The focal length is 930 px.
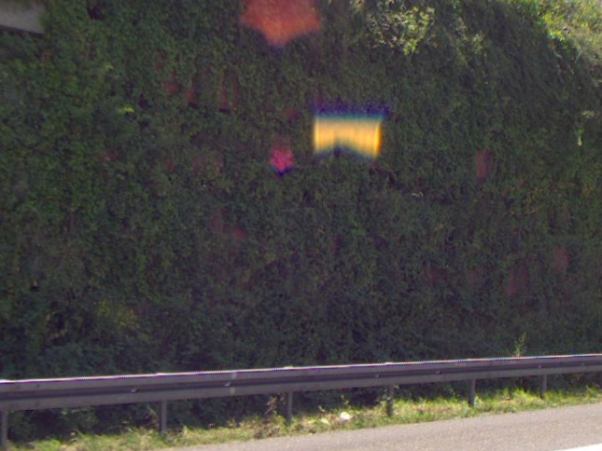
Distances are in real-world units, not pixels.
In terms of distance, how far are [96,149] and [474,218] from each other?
9.19 metres

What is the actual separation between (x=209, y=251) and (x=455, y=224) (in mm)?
6319

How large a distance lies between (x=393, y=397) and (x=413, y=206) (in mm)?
5963

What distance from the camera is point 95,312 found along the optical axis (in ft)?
42.5

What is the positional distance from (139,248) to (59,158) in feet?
5.63

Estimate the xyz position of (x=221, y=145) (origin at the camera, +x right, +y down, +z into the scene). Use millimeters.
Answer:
(-1342, -1287, 15828)

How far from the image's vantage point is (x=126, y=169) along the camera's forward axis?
1445cm

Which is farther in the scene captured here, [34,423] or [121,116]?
[121,116]

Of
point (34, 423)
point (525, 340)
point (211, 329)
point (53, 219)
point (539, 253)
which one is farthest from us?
point (539, 253)

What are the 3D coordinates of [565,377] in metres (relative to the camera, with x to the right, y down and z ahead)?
(5.45, 3.05, 19.08)

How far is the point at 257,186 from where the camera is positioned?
16.2 meters

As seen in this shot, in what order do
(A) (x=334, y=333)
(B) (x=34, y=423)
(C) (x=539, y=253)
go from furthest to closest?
1. (C) (x=539, y=253)
2. (A) (x=334, y=333)
3. (B) (x=34, y=423)

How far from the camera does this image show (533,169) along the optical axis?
71.8 ft

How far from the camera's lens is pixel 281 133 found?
55.6ft

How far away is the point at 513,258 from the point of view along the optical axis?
801 inches

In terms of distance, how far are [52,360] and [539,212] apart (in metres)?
13.2

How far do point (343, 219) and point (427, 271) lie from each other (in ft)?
8.56

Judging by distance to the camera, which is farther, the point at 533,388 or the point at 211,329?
the point at 533,388

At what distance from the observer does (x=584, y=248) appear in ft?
73.8

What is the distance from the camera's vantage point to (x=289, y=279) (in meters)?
15.6

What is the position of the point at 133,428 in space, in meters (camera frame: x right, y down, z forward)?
(-2.24, 2.60, 12.13)

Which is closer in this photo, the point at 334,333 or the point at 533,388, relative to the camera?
the point at 334,333

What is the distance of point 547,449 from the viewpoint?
1002 centimetres
